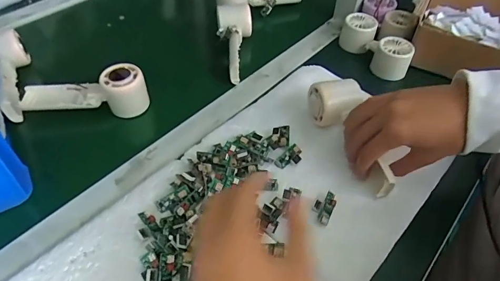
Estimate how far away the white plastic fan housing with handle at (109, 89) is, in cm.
49.4
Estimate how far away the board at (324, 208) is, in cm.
39.7
